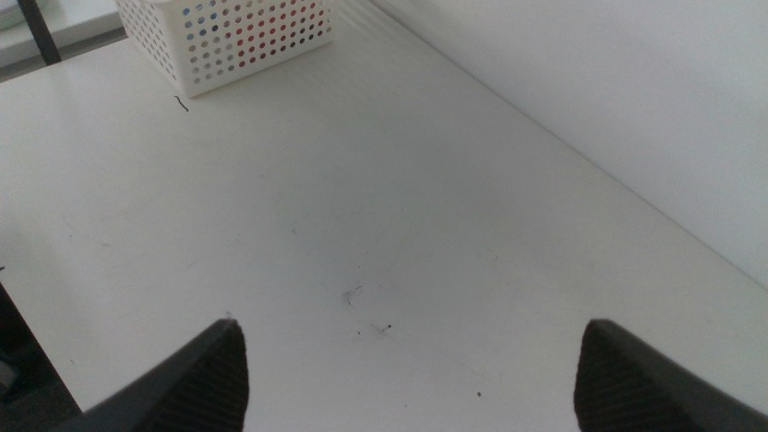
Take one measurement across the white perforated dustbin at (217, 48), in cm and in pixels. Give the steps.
True size ~ 22.0 cm
Endpoints: (139, 48), (312, 48)
Apparent size = 312 - 139 = 173 px
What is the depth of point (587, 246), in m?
0.61
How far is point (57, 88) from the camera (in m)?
0.66
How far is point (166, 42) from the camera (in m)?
0.60
